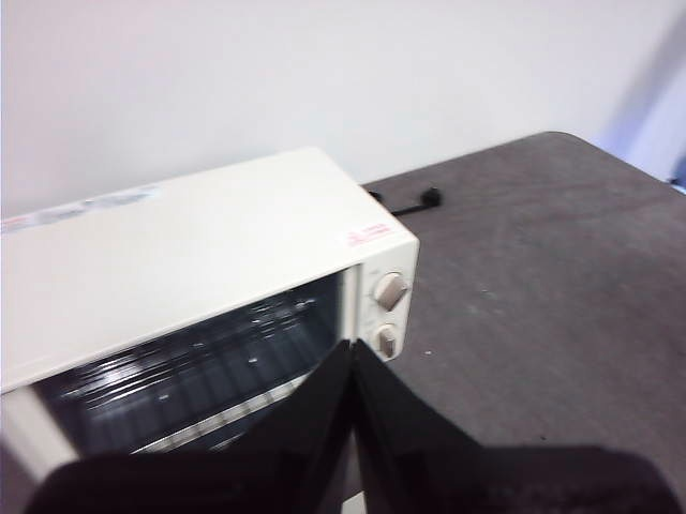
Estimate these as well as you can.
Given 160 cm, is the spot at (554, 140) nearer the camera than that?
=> yes
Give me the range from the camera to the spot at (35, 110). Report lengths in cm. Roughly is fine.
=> About 57 cm.
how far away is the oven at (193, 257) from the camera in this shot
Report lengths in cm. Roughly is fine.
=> The camera is 42 cm from the oven at (193, 257).
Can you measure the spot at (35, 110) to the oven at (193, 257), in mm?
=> ~328 mm
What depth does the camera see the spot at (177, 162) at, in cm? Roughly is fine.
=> Roughly 70 cm.
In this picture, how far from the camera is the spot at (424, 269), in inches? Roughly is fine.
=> Around 29 in.
